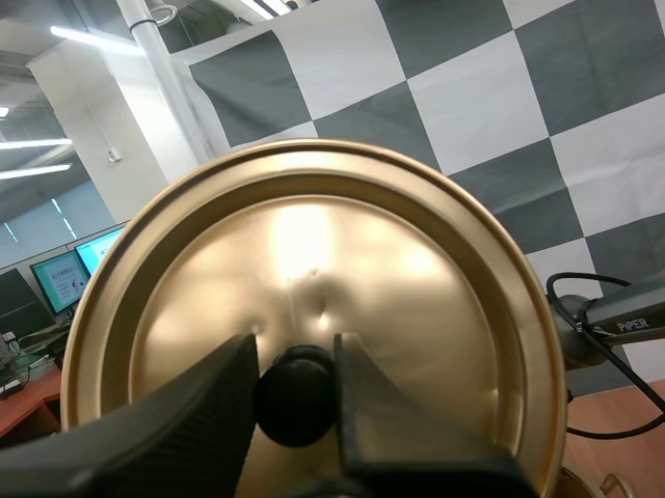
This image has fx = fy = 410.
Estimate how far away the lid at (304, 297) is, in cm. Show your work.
Real size ≈ 16.5 cm
Endpoints: (97, 268), (555, 334)
Apparent size = sqrt((555 - 97)^2 + (334 - 268)^2) = 463 px
Depth = focal length * real size / apparent size = 410 * 16.5 / 463 = 14.6 cm
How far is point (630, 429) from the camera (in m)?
0.534
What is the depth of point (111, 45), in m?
3.647
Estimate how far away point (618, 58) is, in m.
0.527
